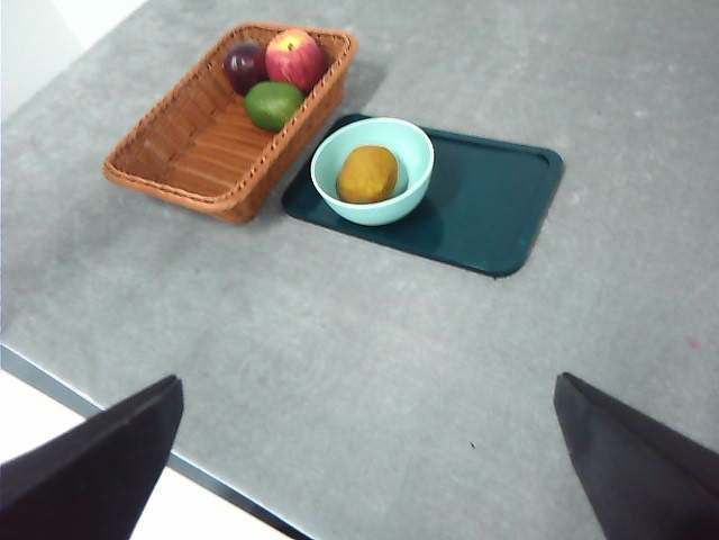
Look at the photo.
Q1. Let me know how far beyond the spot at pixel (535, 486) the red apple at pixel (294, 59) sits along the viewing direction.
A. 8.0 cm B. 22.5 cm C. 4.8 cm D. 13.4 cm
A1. B

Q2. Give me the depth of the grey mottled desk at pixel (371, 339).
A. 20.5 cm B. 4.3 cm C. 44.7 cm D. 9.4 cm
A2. C

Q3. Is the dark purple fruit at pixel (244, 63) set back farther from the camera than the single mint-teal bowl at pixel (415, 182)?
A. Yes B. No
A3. A

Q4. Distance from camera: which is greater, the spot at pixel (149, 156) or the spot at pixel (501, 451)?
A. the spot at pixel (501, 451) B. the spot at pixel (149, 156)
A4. B

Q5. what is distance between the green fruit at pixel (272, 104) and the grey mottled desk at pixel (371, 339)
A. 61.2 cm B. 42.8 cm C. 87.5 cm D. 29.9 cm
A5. D

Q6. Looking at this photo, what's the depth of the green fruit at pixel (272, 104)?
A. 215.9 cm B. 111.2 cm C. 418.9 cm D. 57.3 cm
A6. D

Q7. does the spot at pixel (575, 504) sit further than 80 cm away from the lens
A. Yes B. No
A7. B

